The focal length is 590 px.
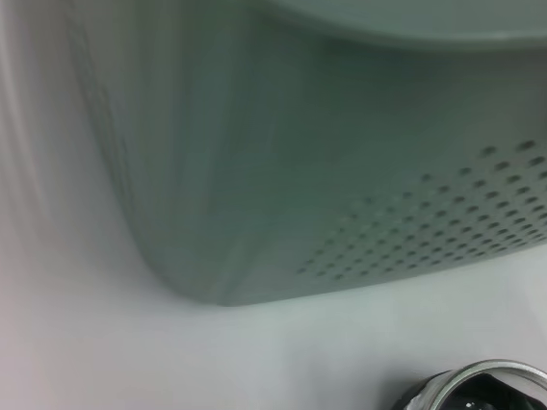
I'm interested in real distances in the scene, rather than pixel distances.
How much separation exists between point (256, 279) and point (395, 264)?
56 millimetres

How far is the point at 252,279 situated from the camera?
0.634ft

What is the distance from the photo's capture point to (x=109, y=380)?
220 mm

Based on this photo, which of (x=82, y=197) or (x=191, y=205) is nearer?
(x=191, y=205)

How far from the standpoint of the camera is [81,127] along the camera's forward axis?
258 mm

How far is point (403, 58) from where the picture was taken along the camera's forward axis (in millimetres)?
83

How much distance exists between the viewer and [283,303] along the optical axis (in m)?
0.248

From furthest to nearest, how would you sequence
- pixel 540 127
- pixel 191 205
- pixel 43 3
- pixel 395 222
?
pixel 43 3 > pixel 395 222 > pixel 191 205 > pixel 540 127

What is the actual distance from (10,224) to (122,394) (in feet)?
0.265

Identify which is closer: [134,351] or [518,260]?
[134,351]

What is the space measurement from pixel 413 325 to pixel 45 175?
0.557 feet

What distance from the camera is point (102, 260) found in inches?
9.35

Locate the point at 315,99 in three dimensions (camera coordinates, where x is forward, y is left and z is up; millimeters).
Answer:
(93, -7, 17)

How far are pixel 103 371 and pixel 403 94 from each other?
0.564ft

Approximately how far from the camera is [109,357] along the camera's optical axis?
0.224m

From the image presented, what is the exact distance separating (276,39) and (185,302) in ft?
0.576

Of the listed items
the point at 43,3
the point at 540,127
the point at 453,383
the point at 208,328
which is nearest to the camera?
the point at 540,127

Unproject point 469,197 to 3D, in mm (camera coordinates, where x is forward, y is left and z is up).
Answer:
(159, -53, 2)

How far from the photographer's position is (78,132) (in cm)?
25.7

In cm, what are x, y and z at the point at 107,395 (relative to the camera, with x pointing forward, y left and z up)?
(21.8, 6.1, -7.0)

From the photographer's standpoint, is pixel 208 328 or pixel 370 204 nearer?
pixel 370 204

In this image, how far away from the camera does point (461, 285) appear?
271mm

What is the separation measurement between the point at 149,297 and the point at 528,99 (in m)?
0.170
